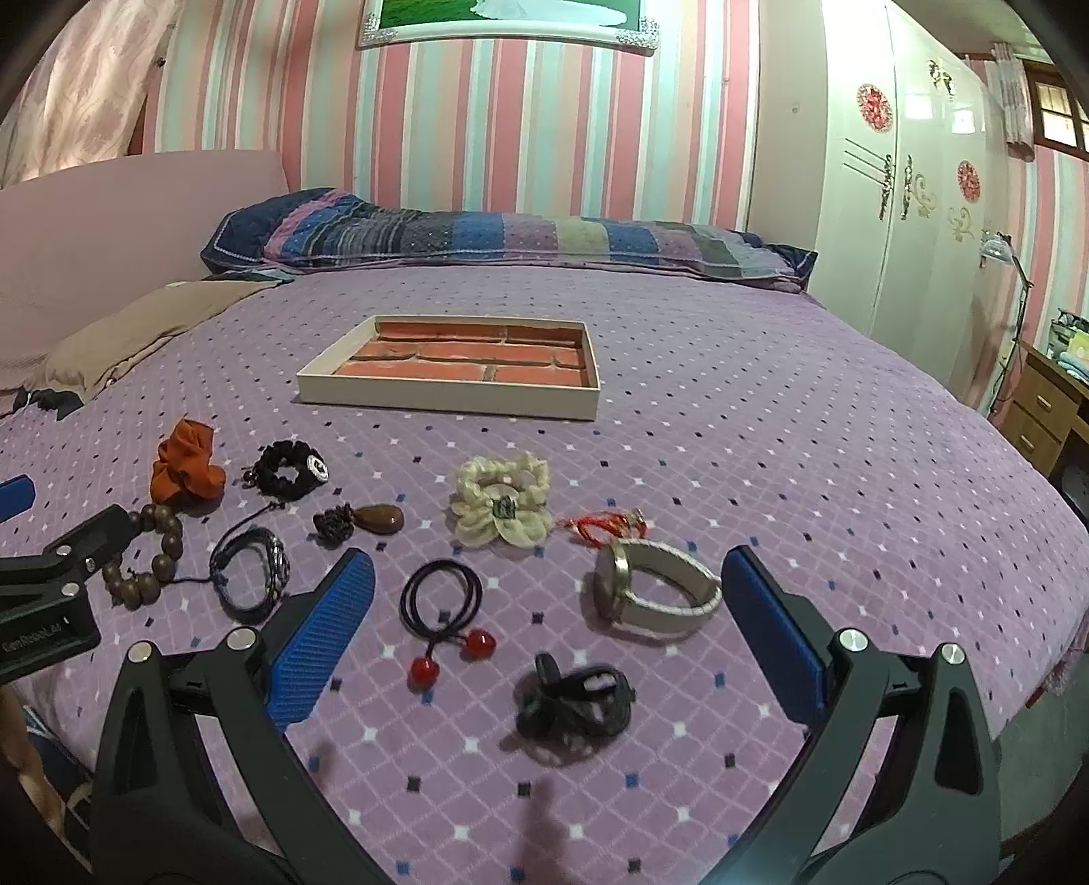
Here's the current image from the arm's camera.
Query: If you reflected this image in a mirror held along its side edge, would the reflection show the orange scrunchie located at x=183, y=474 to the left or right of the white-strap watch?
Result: right
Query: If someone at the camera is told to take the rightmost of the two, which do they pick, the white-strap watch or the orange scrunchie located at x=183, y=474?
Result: the white-strap watch
